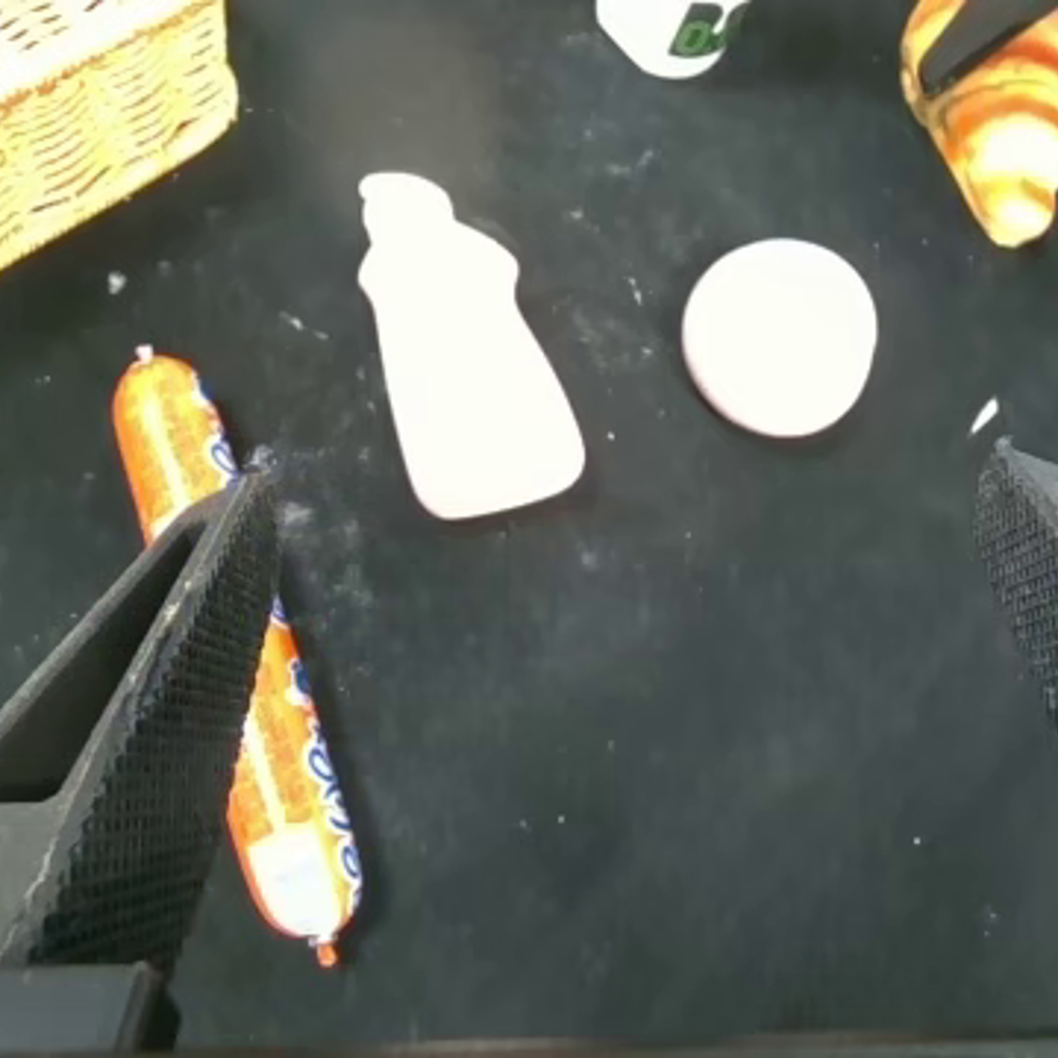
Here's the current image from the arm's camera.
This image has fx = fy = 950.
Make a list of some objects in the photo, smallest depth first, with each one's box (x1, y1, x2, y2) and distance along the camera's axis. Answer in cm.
- orange sausage package: [112, 347, 361, 967]; 23.8 cm
- white bottle cutout: [359, 173, 585, 520]; 28.8 cm
- white rounded object: [682, 238, 879, 438]; 32.3 cm

